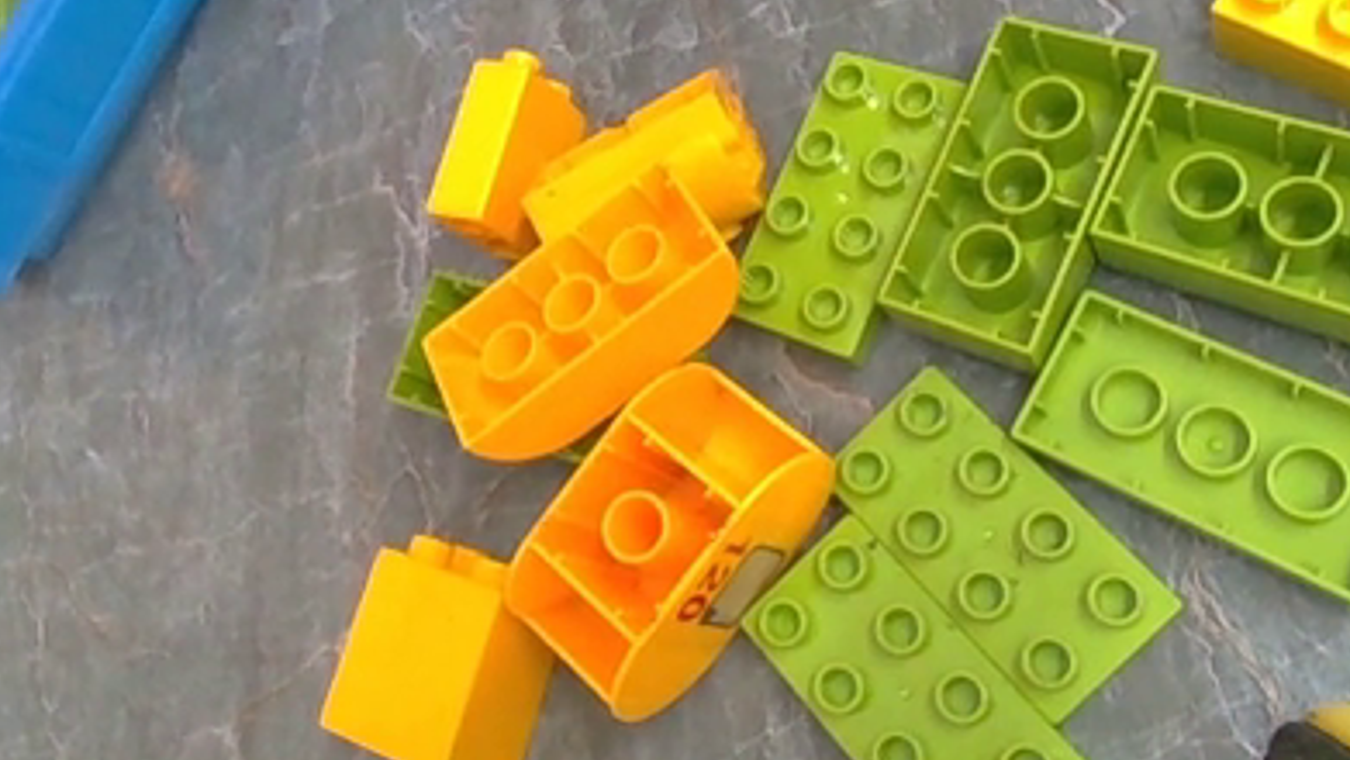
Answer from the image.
<question>Printed on a clear overhead transparency and flipped over, which side of the green brick at column 1058, row 602 would the orange lego at column 695, row 499 show up on, right or left?</question>
<answer>right</answer>
<question>If the arm carries something sideways from the orange lego at column 695, row 499 to the green brick at column 1058, row 602, which direction does it move across the picture, right or left?</question>
<answer>right</answer>
